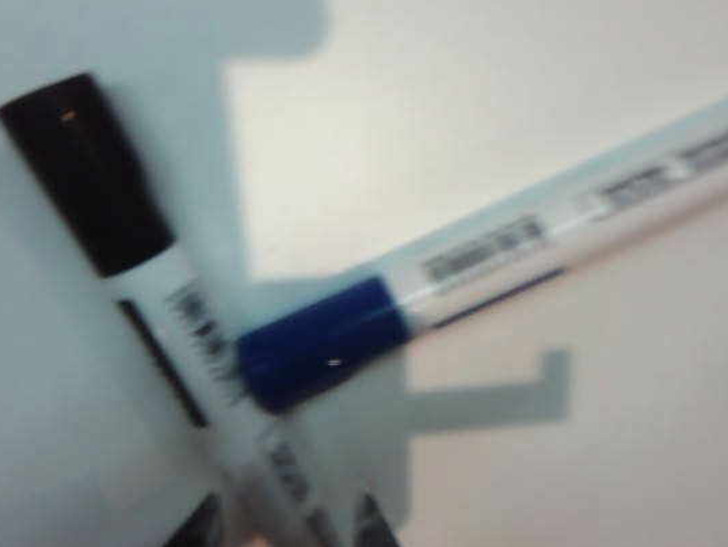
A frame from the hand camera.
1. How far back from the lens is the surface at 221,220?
0.120 m.
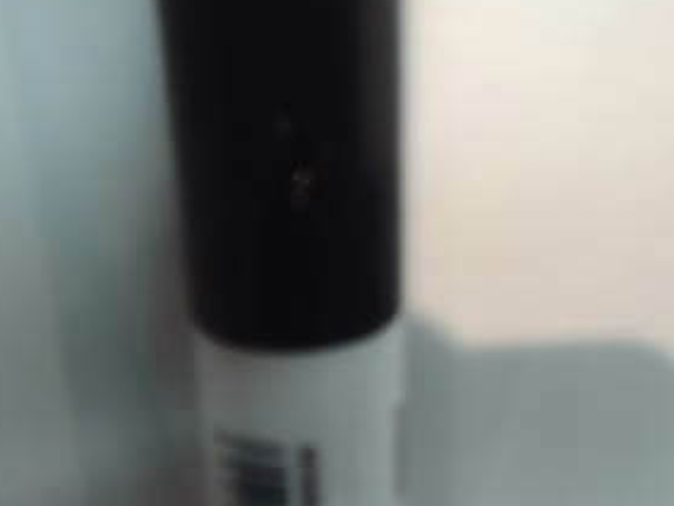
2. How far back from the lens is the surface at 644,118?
0.083 m.
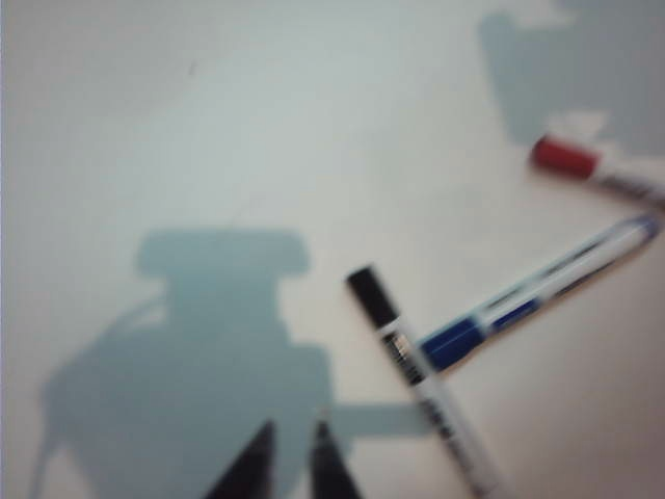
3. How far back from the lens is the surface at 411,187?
0.266 m.
